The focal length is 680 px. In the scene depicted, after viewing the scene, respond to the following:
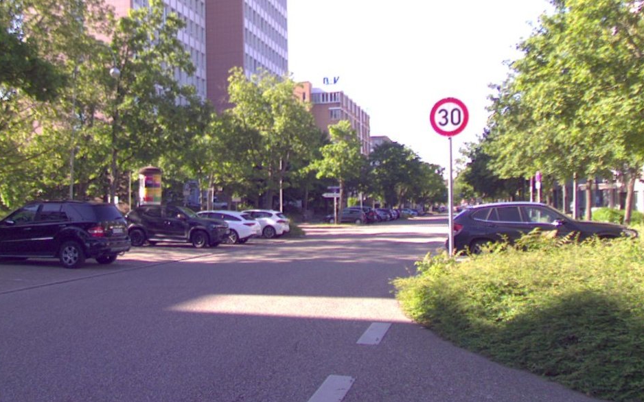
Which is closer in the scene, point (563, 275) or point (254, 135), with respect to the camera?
point (563, 275)

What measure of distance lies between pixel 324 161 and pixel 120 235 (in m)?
44.8

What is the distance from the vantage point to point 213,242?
26.1 metres

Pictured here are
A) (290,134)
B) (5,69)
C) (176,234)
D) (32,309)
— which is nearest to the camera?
(32,309)

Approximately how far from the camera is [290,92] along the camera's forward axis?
3698cm

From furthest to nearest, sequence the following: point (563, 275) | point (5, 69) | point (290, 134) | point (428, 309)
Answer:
point (290, 134) > point (5, 69) > point (428, 309) > point (563, 275)

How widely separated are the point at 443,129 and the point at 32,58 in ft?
40.6

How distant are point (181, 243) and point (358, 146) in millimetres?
37167

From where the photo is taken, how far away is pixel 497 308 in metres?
7.90

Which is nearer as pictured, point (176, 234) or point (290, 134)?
point (176, 234)

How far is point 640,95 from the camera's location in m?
18.8

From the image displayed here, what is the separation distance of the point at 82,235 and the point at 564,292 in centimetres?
1291

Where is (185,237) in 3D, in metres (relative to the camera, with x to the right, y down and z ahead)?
(-5.31, 1.34, 26.06)

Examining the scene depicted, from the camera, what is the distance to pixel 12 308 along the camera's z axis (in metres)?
10.6

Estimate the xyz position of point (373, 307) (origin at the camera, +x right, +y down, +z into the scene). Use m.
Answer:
(0.76, 1.58, 10.67)

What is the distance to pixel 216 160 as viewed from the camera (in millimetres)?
36388

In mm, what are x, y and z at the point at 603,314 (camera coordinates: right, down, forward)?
(2540, 1004, 6657)

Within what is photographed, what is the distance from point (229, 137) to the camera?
1459 inches

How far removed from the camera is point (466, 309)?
8.15m

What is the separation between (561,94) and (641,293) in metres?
14.7

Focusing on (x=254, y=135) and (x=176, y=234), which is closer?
(x=176, y=234)

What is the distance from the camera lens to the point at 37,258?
17.4 meters

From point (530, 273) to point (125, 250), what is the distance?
12407 mm
